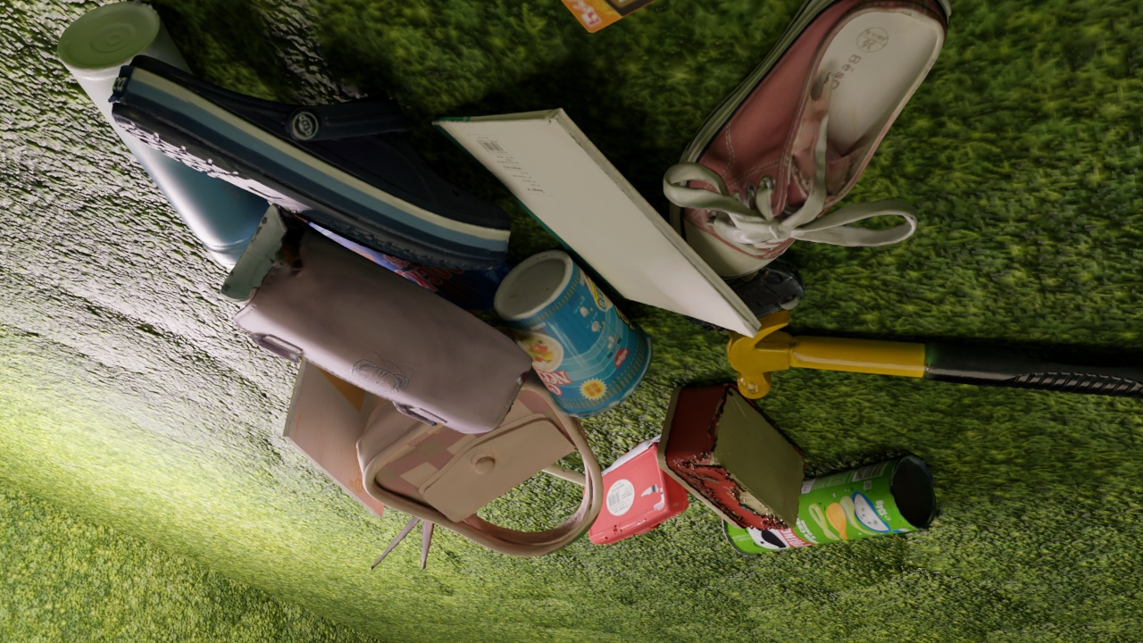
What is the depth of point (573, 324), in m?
0.597
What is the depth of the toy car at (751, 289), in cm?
59.4
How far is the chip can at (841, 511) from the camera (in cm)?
85.4
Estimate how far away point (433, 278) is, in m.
0.644
